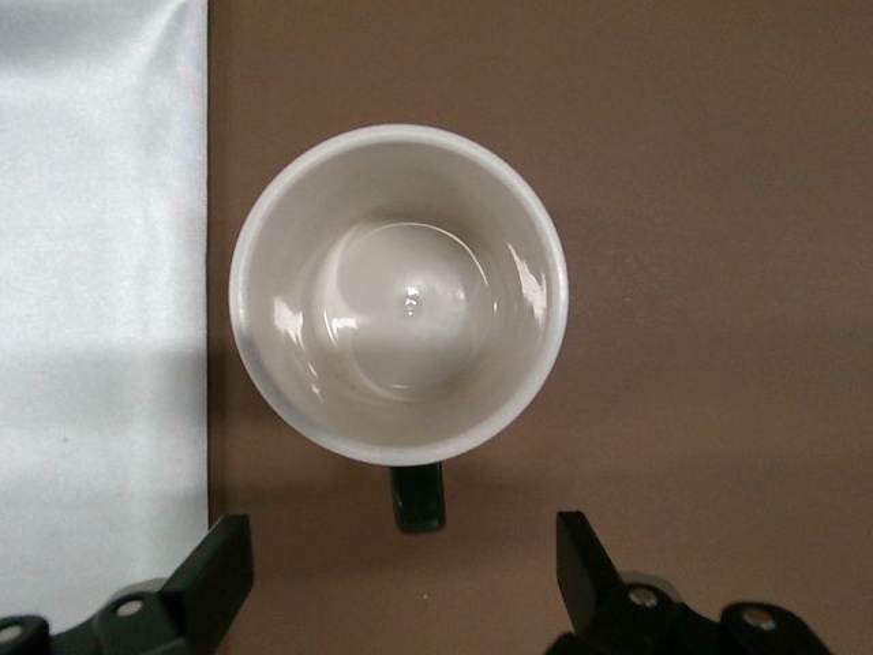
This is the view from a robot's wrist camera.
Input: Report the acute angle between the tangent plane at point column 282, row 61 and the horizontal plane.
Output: 0 degrees
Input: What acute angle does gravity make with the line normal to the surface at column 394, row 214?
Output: 74 degrees
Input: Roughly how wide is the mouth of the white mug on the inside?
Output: 9.6 centimeters
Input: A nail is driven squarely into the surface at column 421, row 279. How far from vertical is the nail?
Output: 3 degrees
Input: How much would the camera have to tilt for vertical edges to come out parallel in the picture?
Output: 89 degrees
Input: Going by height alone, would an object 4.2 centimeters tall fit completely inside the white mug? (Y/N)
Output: Y
